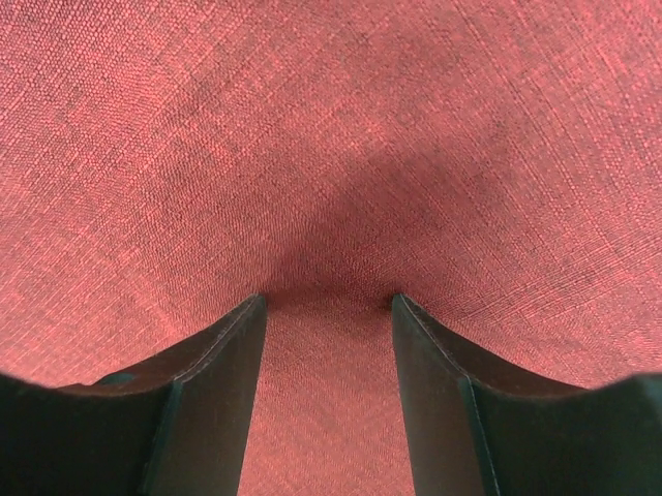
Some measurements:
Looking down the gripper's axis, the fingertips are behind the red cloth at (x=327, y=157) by 2.0 cm.
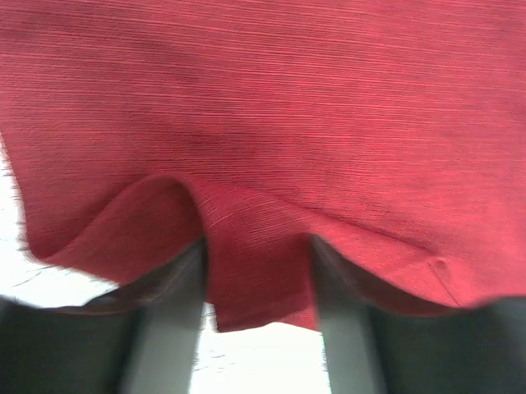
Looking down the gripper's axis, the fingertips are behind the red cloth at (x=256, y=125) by 3.4 cm.
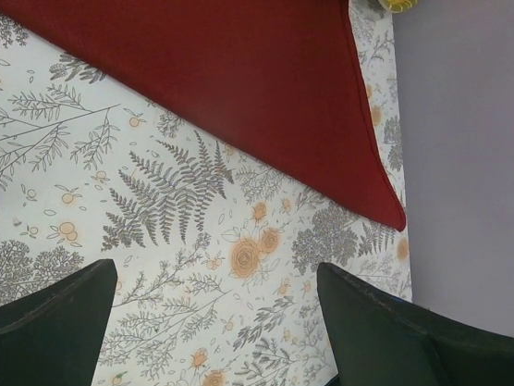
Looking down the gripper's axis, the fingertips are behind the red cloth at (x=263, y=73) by 30.5 cm.
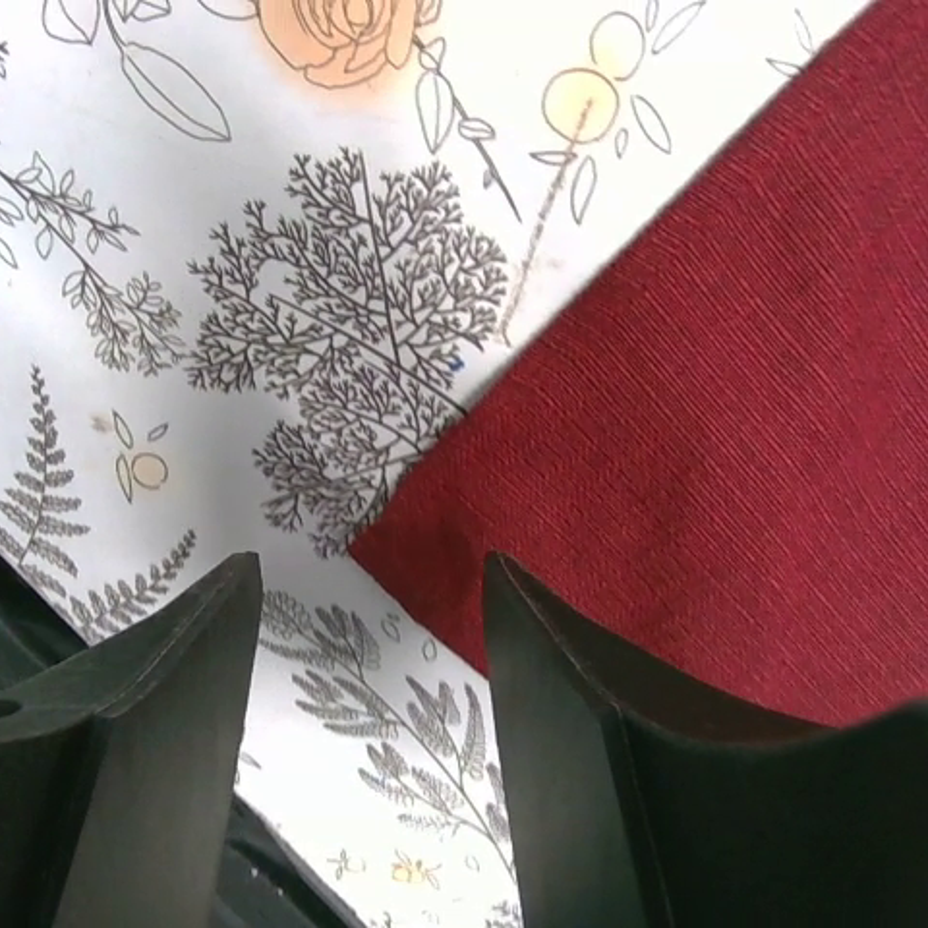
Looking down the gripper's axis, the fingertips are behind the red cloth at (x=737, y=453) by 1.9 cm.
